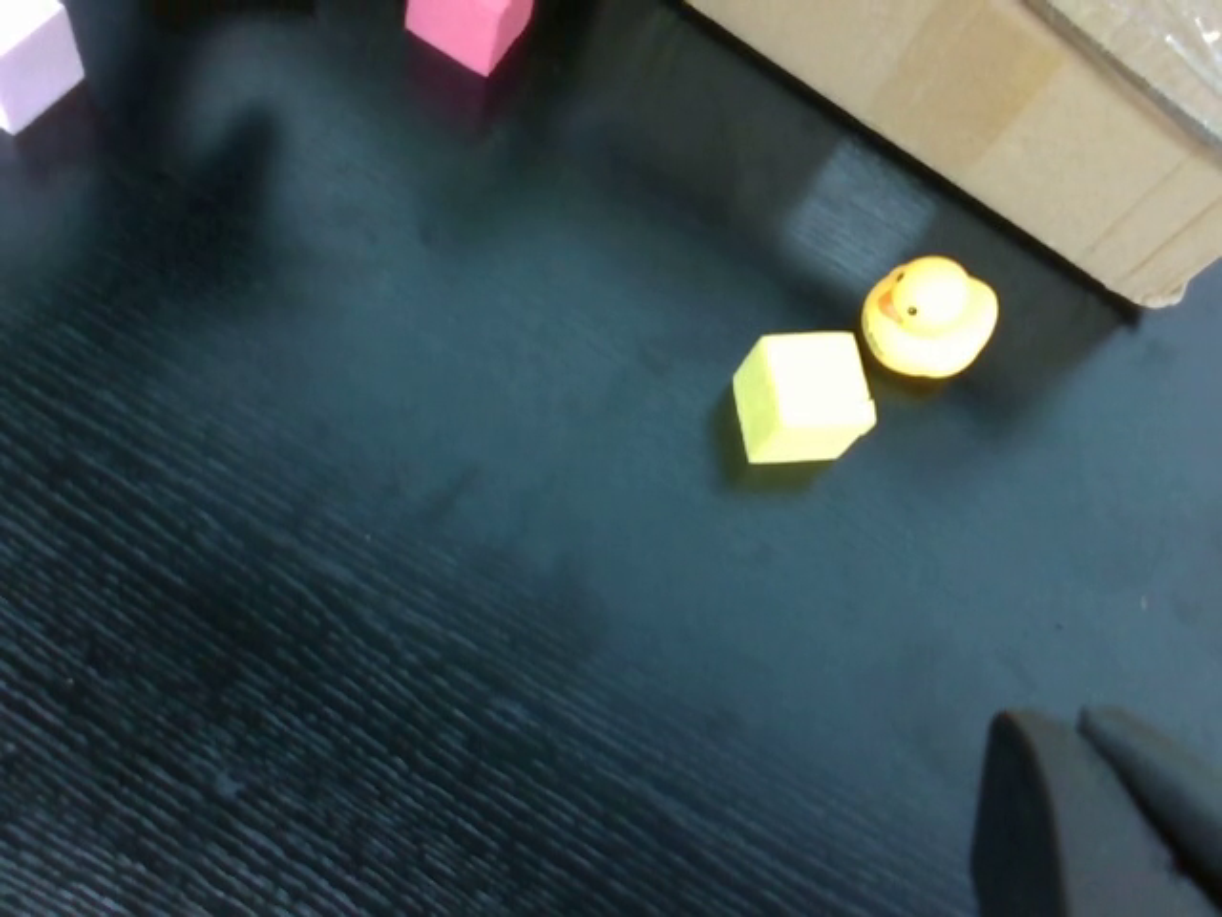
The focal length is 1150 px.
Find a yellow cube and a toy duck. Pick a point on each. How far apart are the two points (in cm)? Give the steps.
Yellow cube: at (804, 400), depth ≈ 40.5 cm
Toy duck: at (927, 316), depth ≈ 43.5 cm
Gap across the image ≈ 6.1 cm
Depth gap = 43.5 - 40.5 = 3.0 cm
Straight-line distance = √(gap across the image² + depth gap²) = √(6.1² + 3.0²) = 6.8 cm
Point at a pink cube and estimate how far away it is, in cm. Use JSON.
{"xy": [468, 29], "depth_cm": 45.4}
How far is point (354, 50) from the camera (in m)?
0.46
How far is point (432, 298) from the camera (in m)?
0.42
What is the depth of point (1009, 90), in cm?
44.9
